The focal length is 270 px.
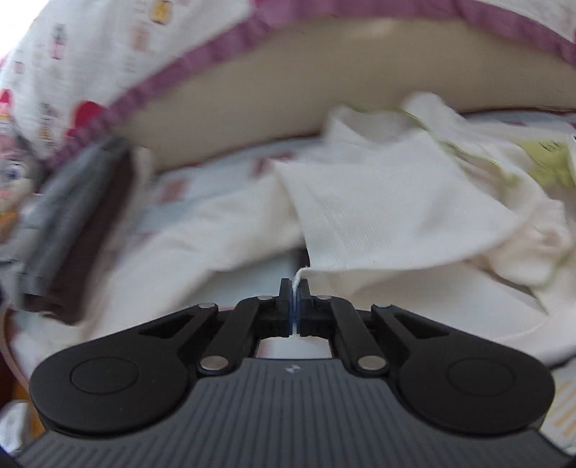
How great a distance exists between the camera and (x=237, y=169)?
0.449 m

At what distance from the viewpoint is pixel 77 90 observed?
0.378m

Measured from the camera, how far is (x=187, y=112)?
43.5 centimetres

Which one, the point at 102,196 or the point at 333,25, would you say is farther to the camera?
the point at 102,196

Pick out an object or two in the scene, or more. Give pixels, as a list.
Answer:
- cream white garment (396, 202)

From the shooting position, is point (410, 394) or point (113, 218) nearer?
point (410, 394)

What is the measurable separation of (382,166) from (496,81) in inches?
12.48

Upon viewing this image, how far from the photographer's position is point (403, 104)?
0.380m

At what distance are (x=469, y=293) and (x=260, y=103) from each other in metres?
0.395

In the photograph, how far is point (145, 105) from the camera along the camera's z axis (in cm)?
42.0

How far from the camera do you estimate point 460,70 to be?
0.313 meters

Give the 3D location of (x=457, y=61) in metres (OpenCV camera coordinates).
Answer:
(0.254, -0.243, 0.303)

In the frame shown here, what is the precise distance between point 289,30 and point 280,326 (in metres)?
0.379

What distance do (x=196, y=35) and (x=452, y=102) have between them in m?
0.422

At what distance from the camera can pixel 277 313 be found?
0.324 ft

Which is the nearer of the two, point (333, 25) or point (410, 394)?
point (410, 394)

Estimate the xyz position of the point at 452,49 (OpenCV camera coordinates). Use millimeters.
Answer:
(240, -255, 291)

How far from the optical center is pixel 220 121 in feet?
1.460
